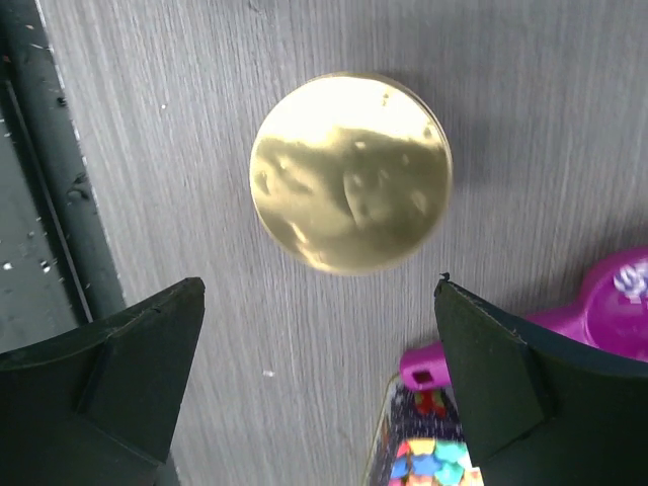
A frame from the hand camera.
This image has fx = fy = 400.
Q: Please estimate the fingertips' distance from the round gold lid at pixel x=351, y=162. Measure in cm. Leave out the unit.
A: 5.1
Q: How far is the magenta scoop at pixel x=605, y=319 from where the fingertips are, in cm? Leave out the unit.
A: 17.9
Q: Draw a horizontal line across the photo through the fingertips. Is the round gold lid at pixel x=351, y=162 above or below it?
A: above
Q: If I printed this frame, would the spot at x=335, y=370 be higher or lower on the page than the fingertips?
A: lower
